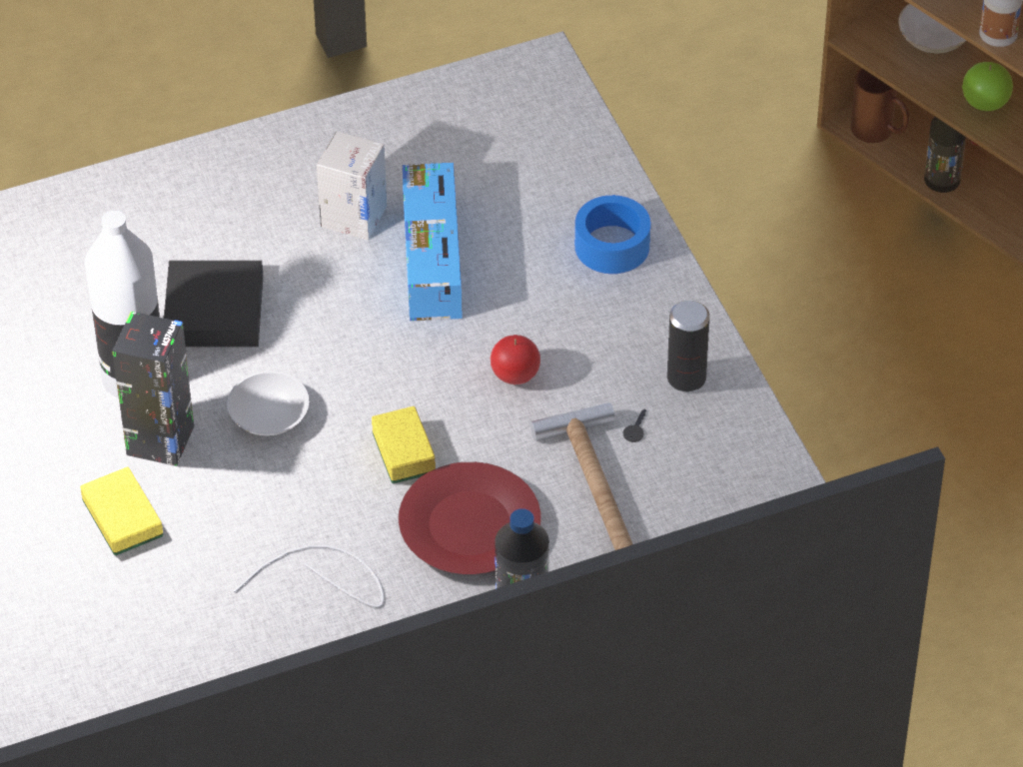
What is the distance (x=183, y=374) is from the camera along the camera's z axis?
15.504ft

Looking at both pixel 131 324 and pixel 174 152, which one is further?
pixel 174 152

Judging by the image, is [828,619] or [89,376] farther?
[89,376]

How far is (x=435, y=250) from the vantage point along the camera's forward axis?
194.52 inches

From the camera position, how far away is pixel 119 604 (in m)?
4.644

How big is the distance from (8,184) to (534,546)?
1.778m

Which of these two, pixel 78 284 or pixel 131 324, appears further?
pixel 78 284

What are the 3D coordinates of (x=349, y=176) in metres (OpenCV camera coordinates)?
(-0.222, -0.283, 4.961)

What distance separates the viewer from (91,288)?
4719 millimetres

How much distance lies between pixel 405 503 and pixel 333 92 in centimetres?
156.5

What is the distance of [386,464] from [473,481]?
0.118 meters

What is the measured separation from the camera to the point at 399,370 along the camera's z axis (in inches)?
192.74

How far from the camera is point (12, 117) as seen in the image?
6.107m

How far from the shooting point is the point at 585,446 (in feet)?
15.666

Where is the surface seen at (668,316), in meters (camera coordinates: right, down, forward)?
(0.215, -0.092, 4.955)

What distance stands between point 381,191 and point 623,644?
941mm

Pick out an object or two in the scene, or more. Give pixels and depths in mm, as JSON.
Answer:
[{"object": "box", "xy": [432, 242], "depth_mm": 4950}, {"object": "bottle", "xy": [520, 549], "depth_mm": 4543}]

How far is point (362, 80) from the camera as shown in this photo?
616.0 cm
